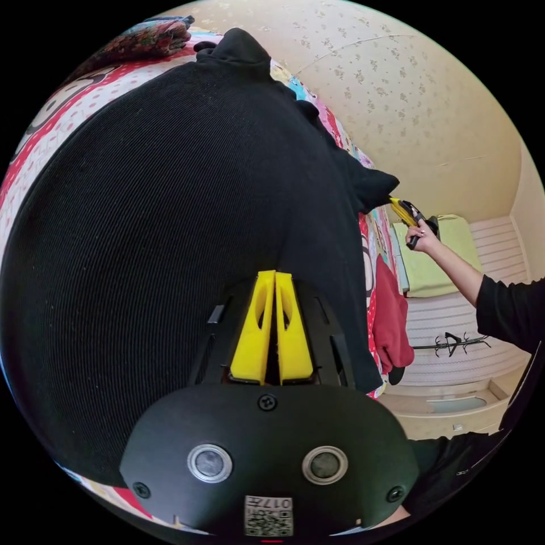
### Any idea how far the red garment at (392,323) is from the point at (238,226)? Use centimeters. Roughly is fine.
47 cm

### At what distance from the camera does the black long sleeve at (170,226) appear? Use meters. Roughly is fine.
0.09 m

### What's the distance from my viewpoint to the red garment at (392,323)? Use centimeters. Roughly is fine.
37 cm

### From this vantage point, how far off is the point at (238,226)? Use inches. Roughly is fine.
5 in

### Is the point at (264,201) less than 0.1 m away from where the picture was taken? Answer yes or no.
No

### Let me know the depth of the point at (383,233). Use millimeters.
792 mm

